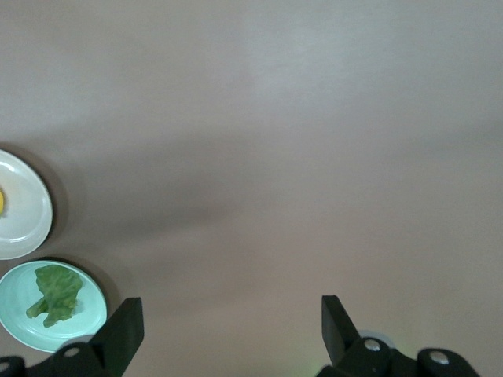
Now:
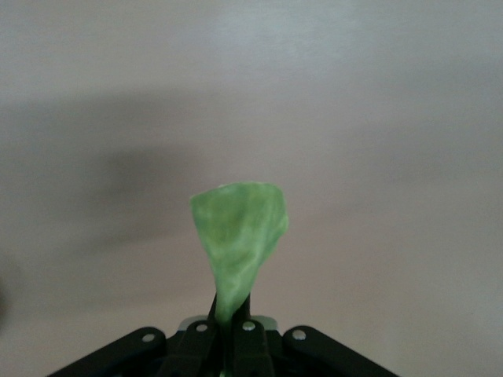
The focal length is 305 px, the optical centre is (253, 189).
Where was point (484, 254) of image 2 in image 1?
[484, 237]
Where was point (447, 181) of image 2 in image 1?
[431, 178]
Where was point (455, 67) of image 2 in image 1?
[414, 93]
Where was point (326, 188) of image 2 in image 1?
[330, 193]
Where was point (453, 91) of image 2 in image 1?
[417, 110]
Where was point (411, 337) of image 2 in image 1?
[433, 317]
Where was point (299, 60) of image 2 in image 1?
[295, 108]
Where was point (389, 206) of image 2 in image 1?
[385, 203]
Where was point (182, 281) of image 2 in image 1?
[233, 273]
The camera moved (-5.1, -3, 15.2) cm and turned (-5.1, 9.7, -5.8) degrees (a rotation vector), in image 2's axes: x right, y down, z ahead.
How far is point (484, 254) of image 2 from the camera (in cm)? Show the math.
In image 1: (484, 237)
Lens distortion: small
Without the rotation = (484, 237) rotated by (5.1, -9.7, 5.8) degrees = (405, 224)
Shift in x = 405 - 484 = -79 px
Pixels from centre = 405 - 253 = 152 px
Depth = (focal length * move right - pixels from centre * move ahead) / shift = (305 * (-5.1) - 152 * 15.2) / (-79) = (-1555.5 - 2310.4) / (-79) = -3865.9 / (-79) = 48.9 cm
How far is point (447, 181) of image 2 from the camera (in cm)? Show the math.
In image 1: (431, 178)
Lens distortion: small
Without the rotation = (431, 178) rotated by (5.1, -9.7, 5.8) degrees = (370, 167)
Shift in x = 370 - 447 = -77 px
Pixels from centre = 370 - 253 = 117 px
Depth = (focal length * move right - pixels from centre * move ahead) / shift = (305 * (-5.1) - 117 * 15.2) / (-77) = (-1555.5 - 1778.4) / (-77) = -3333.9 / (-77) = 43.3 cm
